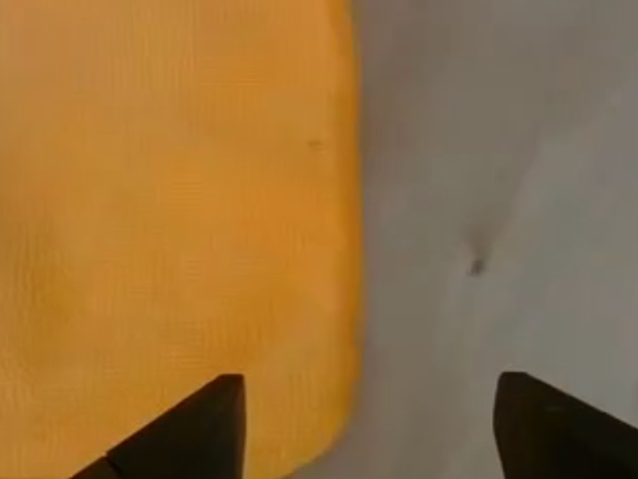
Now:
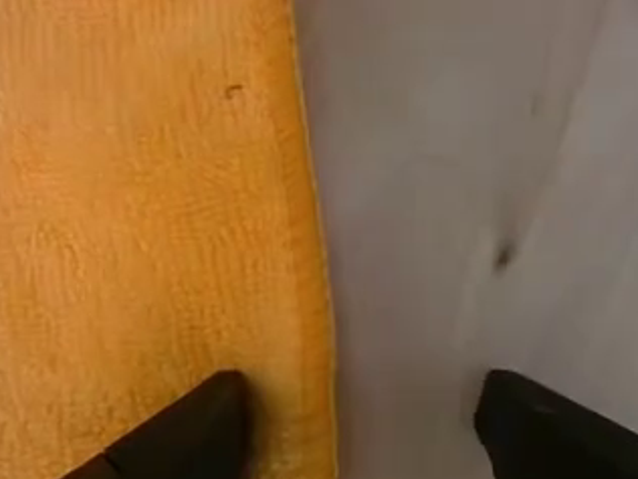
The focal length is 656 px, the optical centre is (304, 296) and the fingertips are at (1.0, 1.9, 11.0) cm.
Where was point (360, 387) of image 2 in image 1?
[373, 345]
